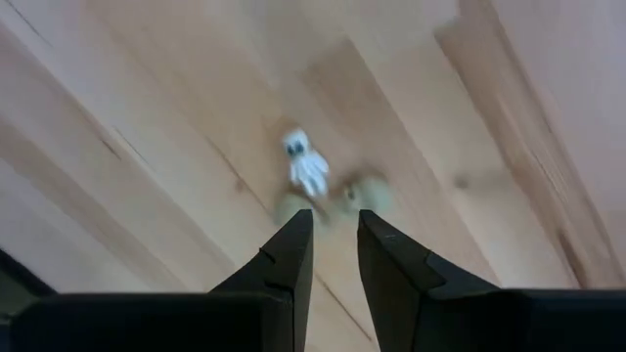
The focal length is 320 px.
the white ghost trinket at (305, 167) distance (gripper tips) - 0.056m
